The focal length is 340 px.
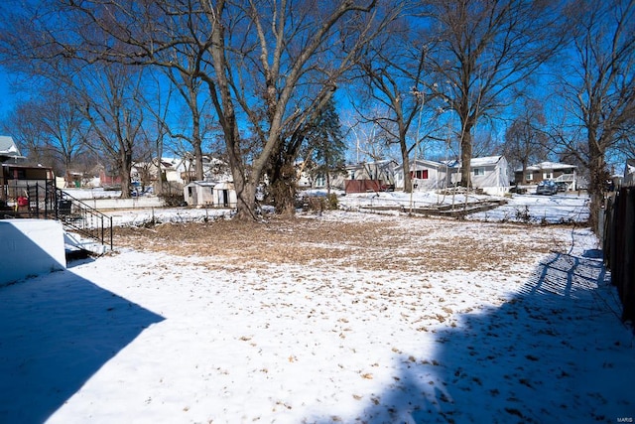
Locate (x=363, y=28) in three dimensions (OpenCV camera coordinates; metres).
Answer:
(2.17, -8.65, 16.11)

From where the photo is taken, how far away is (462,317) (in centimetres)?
469

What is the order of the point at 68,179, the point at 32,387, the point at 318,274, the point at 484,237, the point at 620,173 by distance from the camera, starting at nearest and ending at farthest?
the point at 32,387
the point at 318,274
the point at 484,237
the point at 620,173
the point at 68,179

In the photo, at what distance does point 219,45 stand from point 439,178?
37.0 m

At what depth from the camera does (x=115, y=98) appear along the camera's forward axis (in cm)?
3083

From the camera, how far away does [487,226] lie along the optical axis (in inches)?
600

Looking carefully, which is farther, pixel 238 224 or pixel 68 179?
pixel 68 179

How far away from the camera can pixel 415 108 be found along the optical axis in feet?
115

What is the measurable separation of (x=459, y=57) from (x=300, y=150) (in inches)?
739

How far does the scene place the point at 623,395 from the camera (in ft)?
9.52

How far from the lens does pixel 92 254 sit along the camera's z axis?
28.3 feet

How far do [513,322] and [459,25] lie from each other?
826 inches

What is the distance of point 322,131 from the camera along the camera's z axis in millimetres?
23922

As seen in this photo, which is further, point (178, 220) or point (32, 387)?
point (178, 220)

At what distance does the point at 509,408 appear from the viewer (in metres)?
2.79

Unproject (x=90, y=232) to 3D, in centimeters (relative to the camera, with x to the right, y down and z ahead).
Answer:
(-756, 70, 1141)

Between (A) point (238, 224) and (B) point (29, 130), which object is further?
(B) point (29, 130)

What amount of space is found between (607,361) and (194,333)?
4478 millimetres

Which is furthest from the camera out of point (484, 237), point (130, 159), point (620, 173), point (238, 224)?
point (130, 159)

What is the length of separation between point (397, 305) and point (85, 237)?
9475mm

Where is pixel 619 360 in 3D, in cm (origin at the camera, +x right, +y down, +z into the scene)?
(305, 150, 345)

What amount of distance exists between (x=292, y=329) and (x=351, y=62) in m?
15.1

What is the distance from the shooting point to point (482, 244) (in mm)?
10453
